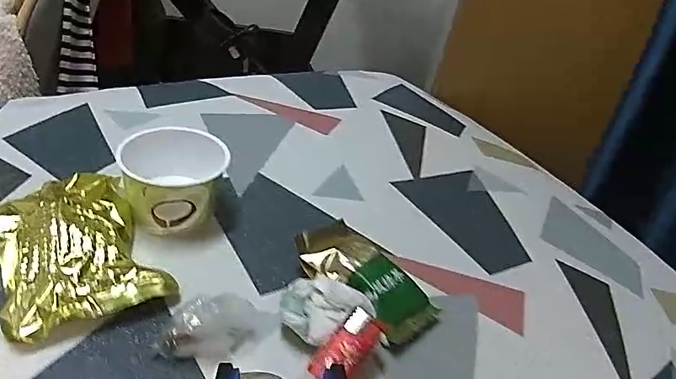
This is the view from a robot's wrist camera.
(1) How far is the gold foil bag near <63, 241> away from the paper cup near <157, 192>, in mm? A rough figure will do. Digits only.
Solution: 74
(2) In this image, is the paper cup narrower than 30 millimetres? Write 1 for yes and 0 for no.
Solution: 0
